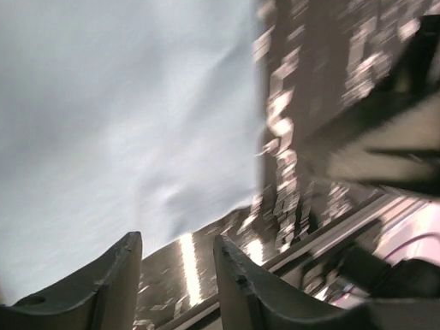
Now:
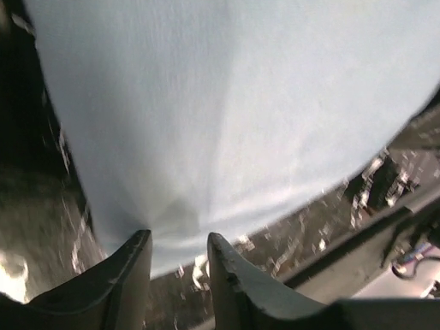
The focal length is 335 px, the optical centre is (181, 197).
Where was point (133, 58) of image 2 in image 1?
[10, 182]
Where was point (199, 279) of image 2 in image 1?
hidden
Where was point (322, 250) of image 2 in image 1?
hidden
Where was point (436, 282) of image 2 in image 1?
hidden
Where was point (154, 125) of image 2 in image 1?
[33, 215]
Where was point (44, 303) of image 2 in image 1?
on the gripper
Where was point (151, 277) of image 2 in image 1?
hidden
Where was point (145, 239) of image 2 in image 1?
on the gripper
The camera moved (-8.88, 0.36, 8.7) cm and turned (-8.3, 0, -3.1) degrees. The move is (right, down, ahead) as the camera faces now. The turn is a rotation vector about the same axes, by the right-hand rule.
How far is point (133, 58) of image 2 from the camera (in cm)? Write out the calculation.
Match in image 1: (10, 182)
Lens distortion: small
Corrected for the turn = (10, 182) rotated by (8.3, 0, 3.1) degrees = (9, 123)
Shift in x = 9 - 133 = -124 px
Pixels from centre = 9 - 181 = -172 px
Depth = (focal length * move right - pixels from centre * move ahead) / shift = (335 * (-8.88) - (-172) * 8.7) / (-124) = (-2974.8 - (-1496.4)) / (-124) = -1478.4 / (-124) = 11.9 cm
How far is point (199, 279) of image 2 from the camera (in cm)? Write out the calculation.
Match in image 1: hidden, so can't triangulate
Depth: about 22.7 cm
